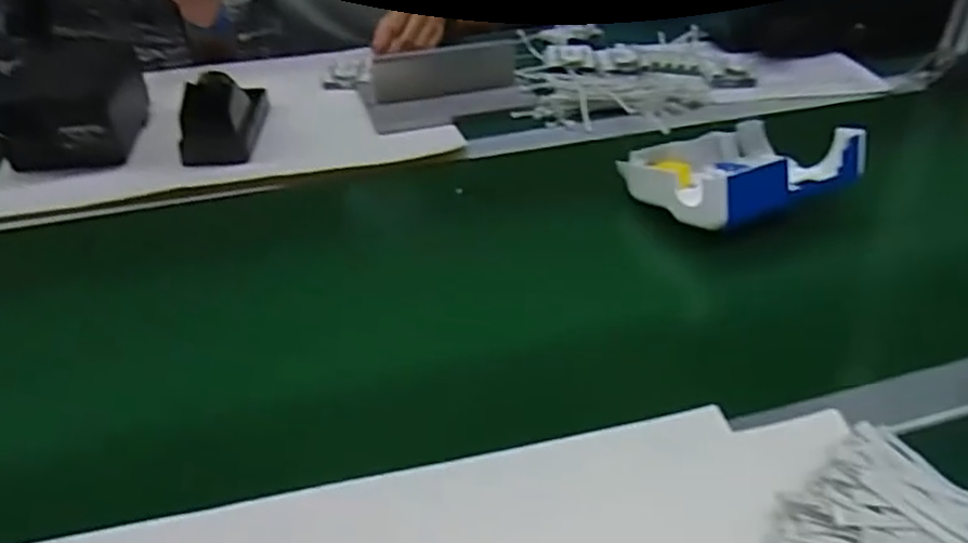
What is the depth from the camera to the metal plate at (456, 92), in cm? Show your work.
Opposite edges: (356, 90), (515, 68)
True size across the line of sight ≈ 19.6 cm
Size in the image = √((515 − 356)² + (90 − 68)²) = 161 px
Focal length ≈ 740 px
Depth = focal length × true size / size in the image = 740 × 19.6 / 161 = 90.1 cm
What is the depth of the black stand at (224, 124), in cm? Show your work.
Opposite edges: (222, 72), (222, 165)
True size across the line of sight ≈ 10.1 cm
Size in the image = 165 − 72 = 93 px
Depth = focal length × true size / size in the image = 740 × 10.1 / 93 = 80.4 cm
